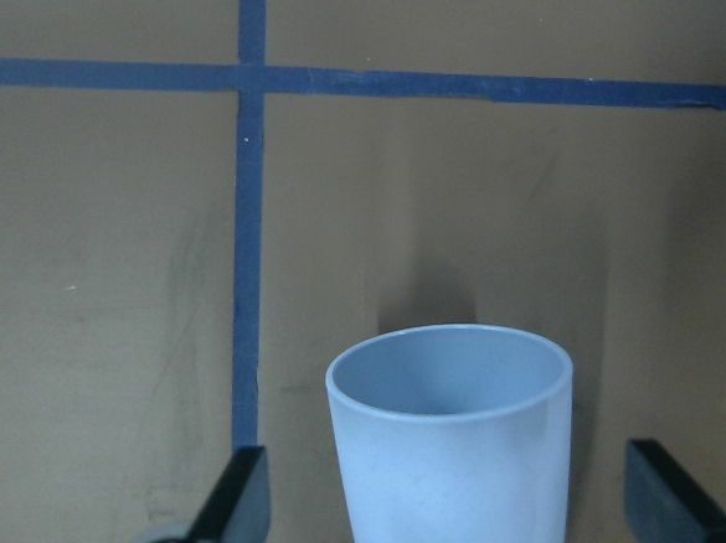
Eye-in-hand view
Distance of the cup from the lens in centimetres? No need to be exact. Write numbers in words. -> fifteen centimetres
